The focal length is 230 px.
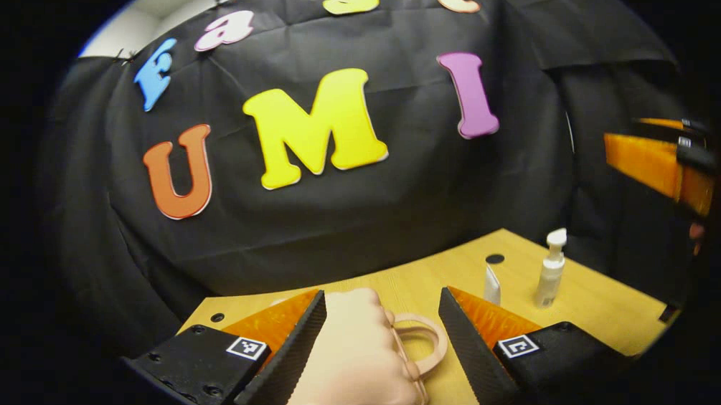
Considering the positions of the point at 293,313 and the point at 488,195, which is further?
the point at 488,195

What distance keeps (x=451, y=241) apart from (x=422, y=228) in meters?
0.11

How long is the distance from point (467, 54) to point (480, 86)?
138 millimetres

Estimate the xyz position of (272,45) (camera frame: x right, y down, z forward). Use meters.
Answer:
(-0.279, -0.514, 0.479)

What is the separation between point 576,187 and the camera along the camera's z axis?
557mm

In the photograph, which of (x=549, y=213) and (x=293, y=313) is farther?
(x=549, y=213)

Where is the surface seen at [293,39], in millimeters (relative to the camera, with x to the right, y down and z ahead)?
(-216, -534, 480)

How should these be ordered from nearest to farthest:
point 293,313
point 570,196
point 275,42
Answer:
point 293,313
point 275,42
point 570,196

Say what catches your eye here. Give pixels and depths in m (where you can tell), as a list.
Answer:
- wooden counter (604, 307)
- pump bottle (550, 269): 0.256 m
- pink suitcase (359, 364)
- small white tube (492, 286): 0.256 m

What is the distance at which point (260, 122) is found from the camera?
20.44 inches

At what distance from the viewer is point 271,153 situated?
535 millimetres

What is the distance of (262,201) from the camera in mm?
556

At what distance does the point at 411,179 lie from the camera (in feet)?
1.84

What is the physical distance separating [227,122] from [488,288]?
0.72m

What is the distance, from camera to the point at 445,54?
19.83 inches

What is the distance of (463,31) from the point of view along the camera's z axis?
1.607 feet

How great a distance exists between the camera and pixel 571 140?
54.0 centimetres

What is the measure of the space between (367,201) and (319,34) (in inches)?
22.65
